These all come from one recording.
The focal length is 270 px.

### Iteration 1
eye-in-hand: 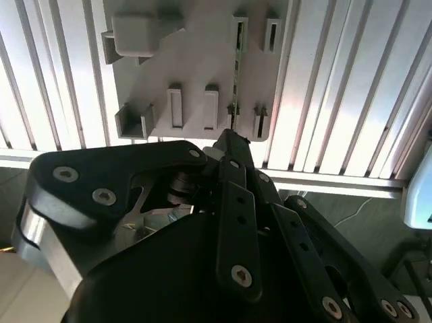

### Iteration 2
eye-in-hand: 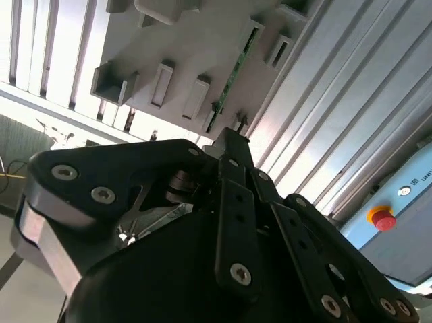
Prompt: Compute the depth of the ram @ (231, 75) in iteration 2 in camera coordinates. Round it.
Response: 0.33 m

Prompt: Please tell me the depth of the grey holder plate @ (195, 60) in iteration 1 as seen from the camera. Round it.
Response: 0.33 m

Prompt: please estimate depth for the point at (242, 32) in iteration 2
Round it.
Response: 0.30 m

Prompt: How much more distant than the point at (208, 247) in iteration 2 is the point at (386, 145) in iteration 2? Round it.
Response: 0.30 m

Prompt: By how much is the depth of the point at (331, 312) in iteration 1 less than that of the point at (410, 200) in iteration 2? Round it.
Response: 0.31 m

